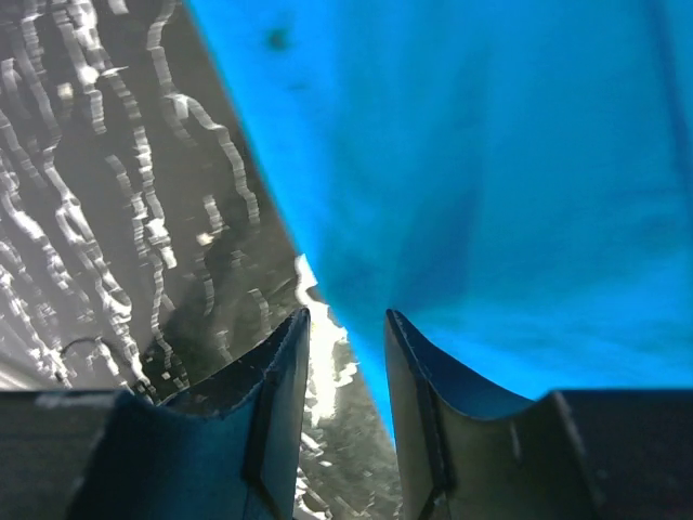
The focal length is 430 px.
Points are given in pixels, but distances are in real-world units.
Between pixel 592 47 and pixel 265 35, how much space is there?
0.287 feet

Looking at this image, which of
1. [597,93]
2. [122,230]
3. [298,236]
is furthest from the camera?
[122,230]

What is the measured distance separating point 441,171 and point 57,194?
0.220 metres

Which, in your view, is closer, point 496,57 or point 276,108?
point 496,57

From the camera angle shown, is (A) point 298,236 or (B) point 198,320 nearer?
(A) point 298,236

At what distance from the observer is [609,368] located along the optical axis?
0.423 feet

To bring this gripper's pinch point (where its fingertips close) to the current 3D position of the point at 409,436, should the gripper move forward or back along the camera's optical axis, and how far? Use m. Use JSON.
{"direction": "back", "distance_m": 0.054}

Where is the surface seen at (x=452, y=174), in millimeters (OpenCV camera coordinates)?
(29, -26, 121)

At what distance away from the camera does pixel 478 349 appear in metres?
0.148

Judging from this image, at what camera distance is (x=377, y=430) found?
20.2 cm

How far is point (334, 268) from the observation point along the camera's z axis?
6.38 inches

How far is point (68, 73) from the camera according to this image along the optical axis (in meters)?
0.182

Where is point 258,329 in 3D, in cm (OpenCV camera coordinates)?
(-4.5, 3.2, 20.7)

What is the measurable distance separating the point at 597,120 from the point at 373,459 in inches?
7.22

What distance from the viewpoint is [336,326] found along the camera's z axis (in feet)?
0.592

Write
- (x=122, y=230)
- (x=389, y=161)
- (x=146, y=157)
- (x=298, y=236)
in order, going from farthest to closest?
(x=122, y=230) → (x=146, y=157) → (x=298, y=236) → (x=389, y=161)

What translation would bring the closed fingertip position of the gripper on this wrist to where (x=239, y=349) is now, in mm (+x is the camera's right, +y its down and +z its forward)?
(-57, 25, 73)

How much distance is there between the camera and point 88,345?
1.035 feet

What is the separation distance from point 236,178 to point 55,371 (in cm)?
33.1

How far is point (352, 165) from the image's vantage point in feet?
0.441

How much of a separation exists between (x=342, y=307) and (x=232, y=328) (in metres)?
0.075

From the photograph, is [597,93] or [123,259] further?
[123,259]

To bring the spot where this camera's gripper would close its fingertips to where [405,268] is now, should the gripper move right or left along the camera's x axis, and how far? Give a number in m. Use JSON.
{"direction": "right", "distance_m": 0.020}

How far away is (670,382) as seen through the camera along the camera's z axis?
122 mm

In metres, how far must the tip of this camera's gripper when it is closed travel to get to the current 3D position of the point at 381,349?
0.030

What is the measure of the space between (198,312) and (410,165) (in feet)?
0.492

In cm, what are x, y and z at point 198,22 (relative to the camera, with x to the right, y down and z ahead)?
(-5.0, -8.0, 13.8)
